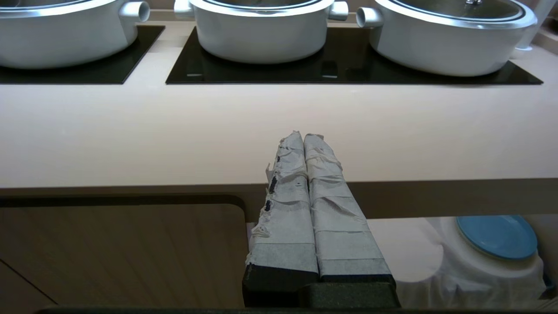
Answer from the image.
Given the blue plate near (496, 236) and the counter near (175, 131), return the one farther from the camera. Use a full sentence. Of the blue plate near (496, 236) and the counter near (175, 131), the one sitting further away is the blue plate.
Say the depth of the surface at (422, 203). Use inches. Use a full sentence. Measured from the camera, the surface at (422, 203) is 16.2 inches away.
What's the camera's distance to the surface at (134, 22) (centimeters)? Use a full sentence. The surface at (134, 22) lies at roughly 62.8 centimeters from the camera.
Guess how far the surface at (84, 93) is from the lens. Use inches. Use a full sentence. Seen from the camera, the surface at (84, 93) lies at a depth of 20.5 inches.
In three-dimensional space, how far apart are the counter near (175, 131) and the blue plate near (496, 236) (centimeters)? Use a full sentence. A string stretched from the counter near (175, 131) to the blue plate near (496, 236) would measure 88.0 centimeters.
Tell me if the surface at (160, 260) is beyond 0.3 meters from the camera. Yes
